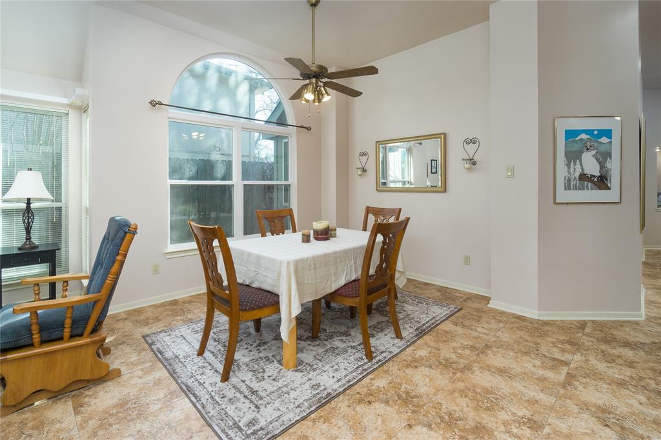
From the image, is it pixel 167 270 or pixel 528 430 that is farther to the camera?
pixel 167 270

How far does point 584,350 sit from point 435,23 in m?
3.46

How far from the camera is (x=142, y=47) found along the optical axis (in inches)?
129

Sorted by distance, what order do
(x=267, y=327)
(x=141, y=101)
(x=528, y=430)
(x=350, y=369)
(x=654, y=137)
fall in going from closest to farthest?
(x=528, y=430) < (x=350, y=369) < (x=267, y=327) < (x=141, y=101) < (x=654, y=137)

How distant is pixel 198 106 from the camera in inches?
150

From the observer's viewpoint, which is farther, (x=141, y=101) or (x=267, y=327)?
(x=141, y=101)

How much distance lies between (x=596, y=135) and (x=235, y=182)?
387 cm

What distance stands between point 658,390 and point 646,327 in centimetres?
115

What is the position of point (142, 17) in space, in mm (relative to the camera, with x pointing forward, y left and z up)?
(3270, 1934, 2080)

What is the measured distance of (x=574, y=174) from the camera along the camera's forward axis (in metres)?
2.94

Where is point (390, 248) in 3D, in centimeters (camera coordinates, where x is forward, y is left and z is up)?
(241, -46, -22)

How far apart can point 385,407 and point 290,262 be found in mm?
997

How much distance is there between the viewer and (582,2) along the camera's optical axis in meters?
2.84

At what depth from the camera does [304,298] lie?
217 centimetres

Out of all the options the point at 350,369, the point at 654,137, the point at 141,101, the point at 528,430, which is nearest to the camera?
the point at 528,430

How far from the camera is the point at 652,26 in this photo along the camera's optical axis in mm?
3789

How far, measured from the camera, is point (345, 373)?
2082 millimetres

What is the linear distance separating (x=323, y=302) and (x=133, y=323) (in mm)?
1812

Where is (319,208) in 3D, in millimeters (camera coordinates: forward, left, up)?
(5062, 170, 180)

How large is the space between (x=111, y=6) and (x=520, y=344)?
4733 mm

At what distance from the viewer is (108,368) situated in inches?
78.7

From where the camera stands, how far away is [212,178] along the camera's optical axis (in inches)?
155

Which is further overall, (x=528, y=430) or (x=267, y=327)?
(x=267, y=327)
